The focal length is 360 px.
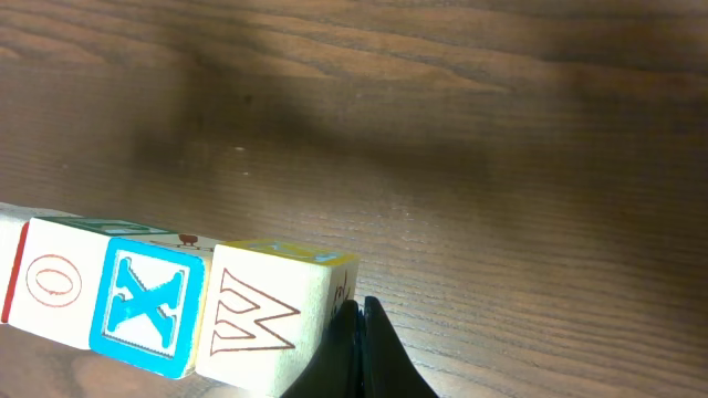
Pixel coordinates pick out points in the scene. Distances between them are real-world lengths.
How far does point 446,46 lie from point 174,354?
0.207 meters

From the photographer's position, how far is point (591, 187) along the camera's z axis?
0.618 feet

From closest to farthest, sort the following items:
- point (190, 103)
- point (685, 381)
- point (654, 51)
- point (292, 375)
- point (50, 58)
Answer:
point (292, 375), point (685, 381), point (654, 51), point (190, 103), point (50, 58)

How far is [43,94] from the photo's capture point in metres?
0.278

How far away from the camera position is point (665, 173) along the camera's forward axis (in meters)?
0.182

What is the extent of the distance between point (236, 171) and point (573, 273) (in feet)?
0.671

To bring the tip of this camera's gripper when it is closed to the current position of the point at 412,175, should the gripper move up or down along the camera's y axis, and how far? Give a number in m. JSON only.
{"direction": "up", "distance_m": 0.048}

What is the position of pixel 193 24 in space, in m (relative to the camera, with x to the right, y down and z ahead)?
(-0.113, -0.124, 0.256)

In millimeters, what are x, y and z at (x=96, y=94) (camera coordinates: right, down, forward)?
(-191, -77, 267)

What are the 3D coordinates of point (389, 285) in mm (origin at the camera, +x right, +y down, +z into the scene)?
(22, 50, 204)

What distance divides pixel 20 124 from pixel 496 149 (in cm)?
35.1

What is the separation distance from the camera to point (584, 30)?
199mm

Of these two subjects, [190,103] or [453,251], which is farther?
[190,103]

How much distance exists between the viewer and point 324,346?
2.74 inches

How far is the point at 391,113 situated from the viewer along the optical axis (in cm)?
21.7

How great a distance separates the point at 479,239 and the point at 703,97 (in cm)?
13.3

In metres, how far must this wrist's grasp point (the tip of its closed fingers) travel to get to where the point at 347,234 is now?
0.119

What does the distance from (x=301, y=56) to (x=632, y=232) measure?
21.4cm

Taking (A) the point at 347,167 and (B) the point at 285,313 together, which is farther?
(A) the point at 347,167

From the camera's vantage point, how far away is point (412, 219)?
0.676ft

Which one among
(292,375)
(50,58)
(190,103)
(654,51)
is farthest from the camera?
(50,58)

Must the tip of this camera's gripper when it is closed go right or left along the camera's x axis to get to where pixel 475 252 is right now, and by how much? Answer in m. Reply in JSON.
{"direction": "right", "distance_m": 0.068}

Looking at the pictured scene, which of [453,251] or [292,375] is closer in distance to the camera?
[292,375]

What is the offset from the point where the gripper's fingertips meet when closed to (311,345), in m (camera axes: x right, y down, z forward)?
(-0.009, -0.001, -0.014)

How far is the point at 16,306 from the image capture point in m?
0.099

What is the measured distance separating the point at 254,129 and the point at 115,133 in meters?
0.111

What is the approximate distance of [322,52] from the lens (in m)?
0.231
